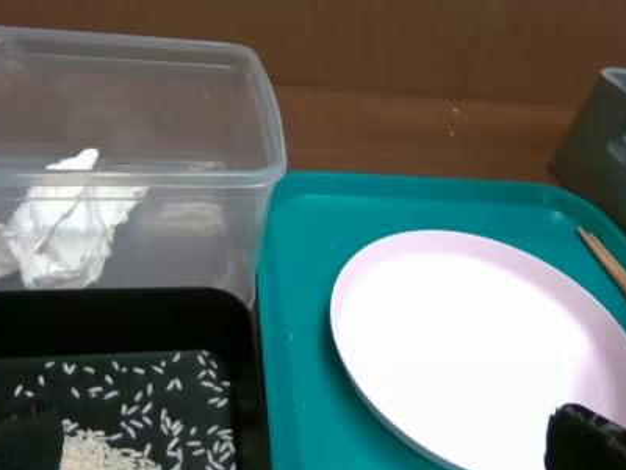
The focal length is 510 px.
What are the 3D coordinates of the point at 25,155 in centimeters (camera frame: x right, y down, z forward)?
(-22.8, -6.3, 39.9)

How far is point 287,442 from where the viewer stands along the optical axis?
24.9 centimetres

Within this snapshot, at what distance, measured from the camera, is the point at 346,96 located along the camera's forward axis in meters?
0.602

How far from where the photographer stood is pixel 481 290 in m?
0.355

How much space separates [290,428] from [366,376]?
0.054 m

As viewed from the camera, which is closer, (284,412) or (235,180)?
(235,180)

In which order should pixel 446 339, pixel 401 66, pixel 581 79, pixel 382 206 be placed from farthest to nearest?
pixel 581 79
pixel 401 66
pixel 382 206
pixel 446 339

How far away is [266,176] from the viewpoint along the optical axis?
0.248 meters

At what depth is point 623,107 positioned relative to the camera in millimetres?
450

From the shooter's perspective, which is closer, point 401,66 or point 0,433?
point 0,433

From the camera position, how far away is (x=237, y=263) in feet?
0.939

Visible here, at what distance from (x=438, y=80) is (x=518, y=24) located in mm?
108

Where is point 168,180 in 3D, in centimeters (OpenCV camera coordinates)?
(-6.7, -2.5, 23.4)

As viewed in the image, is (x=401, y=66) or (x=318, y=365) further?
(x=401, y=66)

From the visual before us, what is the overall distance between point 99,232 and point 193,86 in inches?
6.71

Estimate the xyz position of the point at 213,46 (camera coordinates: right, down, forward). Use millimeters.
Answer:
(-73, -138, 372)

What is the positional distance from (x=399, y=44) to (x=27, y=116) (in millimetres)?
407

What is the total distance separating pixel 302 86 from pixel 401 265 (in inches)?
12.87

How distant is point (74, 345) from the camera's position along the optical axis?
0.870ft

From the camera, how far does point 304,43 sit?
1.910 feet

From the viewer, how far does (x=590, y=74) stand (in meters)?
0.659

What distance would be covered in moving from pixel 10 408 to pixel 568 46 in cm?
68.1

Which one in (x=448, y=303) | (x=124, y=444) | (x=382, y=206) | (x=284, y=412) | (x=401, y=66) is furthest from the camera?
(x=401, y=66)
